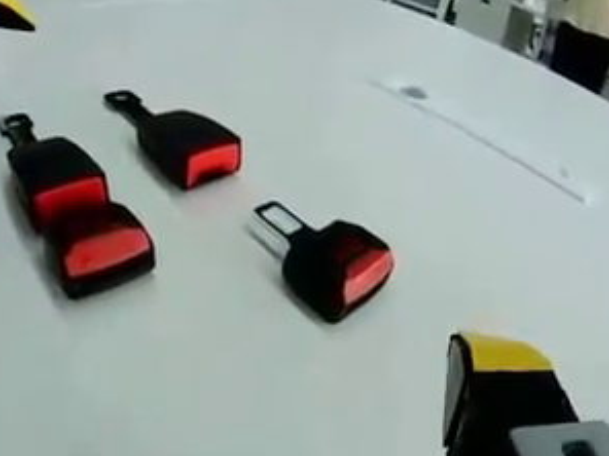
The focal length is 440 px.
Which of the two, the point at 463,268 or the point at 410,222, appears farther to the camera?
the point at 410,222

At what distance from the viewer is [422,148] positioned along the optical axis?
1.484ft

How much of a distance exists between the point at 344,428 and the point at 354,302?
7.4 cm

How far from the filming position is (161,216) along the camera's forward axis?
0.276 meters

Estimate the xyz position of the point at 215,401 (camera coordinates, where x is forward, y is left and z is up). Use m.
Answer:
(0.188, 0.036, -0.081)

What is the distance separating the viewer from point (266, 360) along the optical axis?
0.214 meters

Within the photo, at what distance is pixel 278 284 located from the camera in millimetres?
257

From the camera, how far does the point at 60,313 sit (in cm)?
19.7

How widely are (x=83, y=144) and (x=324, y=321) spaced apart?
23.5cm

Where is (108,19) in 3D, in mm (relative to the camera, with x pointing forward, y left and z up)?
(605, 312, 343)

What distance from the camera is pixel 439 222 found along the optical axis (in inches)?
13.74

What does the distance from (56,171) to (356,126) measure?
1.040ft

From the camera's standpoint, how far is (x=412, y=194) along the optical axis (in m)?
0.373

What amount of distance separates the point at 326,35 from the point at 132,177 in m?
0.569

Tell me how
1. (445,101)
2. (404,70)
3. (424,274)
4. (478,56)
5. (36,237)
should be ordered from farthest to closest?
(478,56)
(404,70)
(445,101)
(424,274)
(36,237)

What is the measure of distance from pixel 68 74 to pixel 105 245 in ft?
1.061

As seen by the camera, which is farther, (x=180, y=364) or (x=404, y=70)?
(x=404, y=70)

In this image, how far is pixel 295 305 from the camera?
248mm

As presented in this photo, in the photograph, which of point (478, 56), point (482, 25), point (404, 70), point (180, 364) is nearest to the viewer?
point (180, 364)

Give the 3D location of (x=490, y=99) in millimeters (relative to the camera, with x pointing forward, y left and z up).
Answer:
(675, -327, 197)

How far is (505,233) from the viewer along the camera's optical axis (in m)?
0.361

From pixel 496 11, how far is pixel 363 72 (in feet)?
13.697

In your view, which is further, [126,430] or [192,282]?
[192,282]
